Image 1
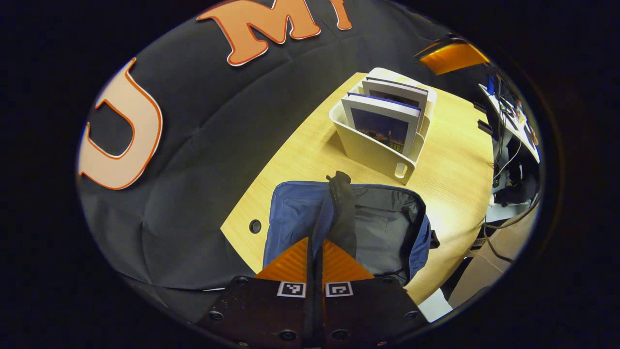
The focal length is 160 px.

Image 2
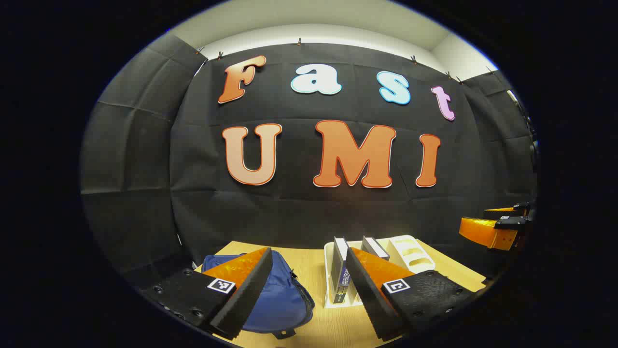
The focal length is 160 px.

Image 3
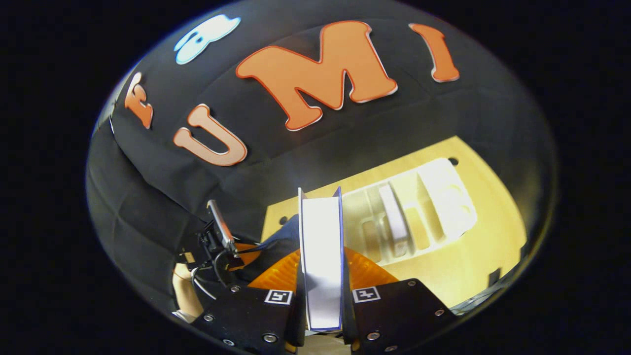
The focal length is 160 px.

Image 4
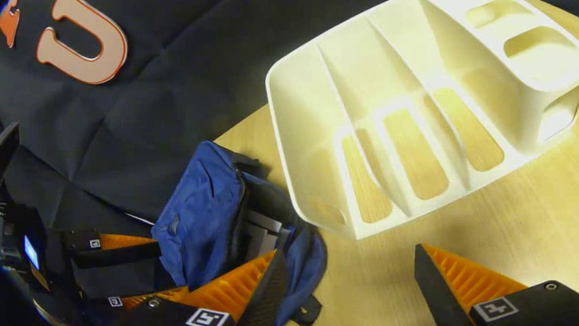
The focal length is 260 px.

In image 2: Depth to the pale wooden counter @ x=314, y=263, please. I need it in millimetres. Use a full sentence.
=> The scene depth at the pale wooden counter @ x=314, y=263 is 616 mm.
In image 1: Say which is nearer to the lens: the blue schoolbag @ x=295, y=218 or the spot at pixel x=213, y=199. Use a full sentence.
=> Checking the blue schoolbag @ x=295, y=218 against the spot at pixel x=213, y=199, the one with less depth is the blue schoolbag @ x=295, y=218.
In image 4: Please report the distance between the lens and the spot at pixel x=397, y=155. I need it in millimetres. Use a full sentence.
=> The distance from the camera to the spot at pixel x=397, y=155 is 359 mm.
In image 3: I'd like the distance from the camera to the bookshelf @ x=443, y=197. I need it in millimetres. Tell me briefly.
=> The bookshelf @ x=443, y=197 lies at roughly 325 mm from the camera.
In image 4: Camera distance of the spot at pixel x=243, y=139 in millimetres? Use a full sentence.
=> The spot at pixel x=243, y=139 is at a depth of 639 mm.
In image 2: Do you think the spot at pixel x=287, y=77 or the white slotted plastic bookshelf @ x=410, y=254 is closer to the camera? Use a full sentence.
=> From the camera's viewpoint, the closer of the spot at pixel x=287, y=77 and the white slotted plastic bookshelf @ x=410, y=254 is the white slotted plastic bookshelf @ x=410, y=254.
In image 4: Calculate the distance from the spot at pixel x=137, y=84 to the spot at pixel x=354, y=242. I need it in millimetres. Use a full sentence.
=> The distance of the spot at pixel x=137, y=84 from the spot at pixel x=354, y=242 is about 539 mm.
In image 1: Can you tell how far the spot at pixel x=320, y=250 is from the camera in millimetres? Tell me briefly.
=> The depth of the spot at pixel x=320, y=250 is 115 mm.
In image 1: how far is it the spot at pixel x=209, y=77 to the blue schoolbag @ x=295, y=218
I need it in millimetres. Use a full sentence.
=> The 3D distance between the spot at pixel x=209, y=77 and the blue schoolbag @ x=295, y=218 comes to 433 mm.
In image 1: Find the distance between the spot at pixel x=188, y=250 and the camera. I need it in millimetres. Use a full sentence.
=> From where the picture was taken, the spot at pixel x=188, y=250 is about 370 mm away.
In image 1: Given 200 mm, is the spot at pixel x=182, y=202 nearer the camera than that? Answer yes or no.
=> No
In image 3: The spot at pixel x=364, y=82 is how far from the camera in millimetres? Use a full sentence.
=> Relative to the camera, the spot at pixel x=364, y=82 sits at a depth of 338 mm.
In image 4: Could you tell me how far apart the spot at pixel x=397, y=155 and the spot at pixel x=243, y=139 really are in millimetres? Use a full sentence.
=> The vector from the spot at pixel x=397, y=155 to the spot at pixel x=243, y=139 has a length of 399 mm.
